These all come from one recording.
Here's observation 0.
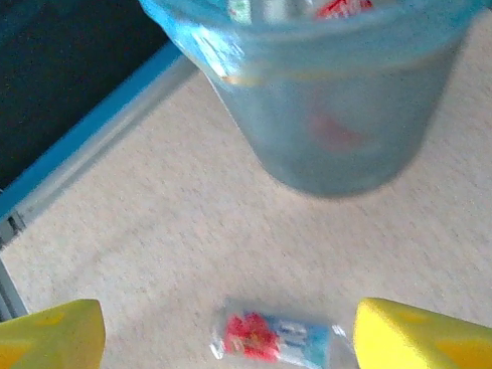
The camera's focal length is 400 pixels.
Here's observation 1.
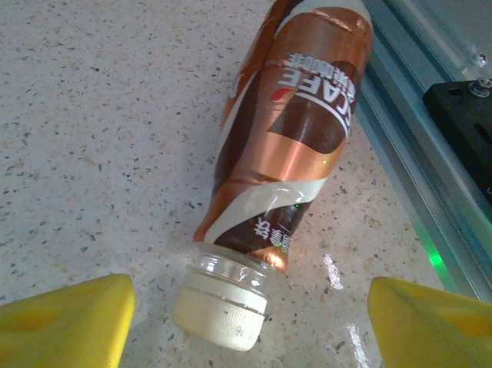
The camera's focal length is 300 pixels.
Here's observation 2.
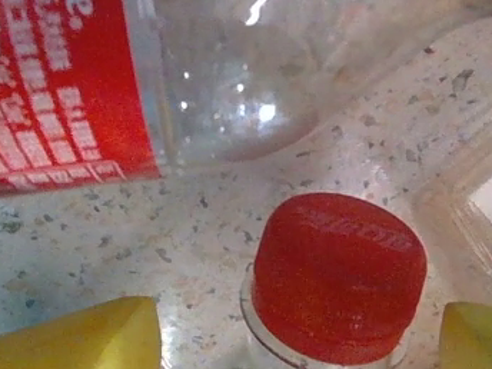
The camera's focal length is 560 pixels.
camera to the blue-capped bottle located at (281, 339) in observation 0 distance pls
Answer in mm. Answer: 360
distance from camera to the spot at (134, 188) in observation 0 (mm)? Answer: 535
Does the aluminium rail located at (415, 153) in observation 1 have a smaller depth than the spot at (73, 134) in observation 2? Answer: No.
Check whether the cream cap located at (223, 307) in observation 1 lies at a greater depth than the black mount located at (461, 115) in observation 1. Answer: No.
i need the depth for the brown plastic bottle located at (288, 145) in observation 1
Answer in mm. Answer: 106
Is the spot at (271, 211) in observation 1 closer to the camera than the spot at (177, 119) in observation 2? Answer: No.
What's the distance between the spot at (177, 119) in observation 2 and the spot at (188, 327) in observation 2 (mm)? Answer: 94
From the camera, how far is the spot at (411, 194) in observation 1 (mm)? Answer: 168
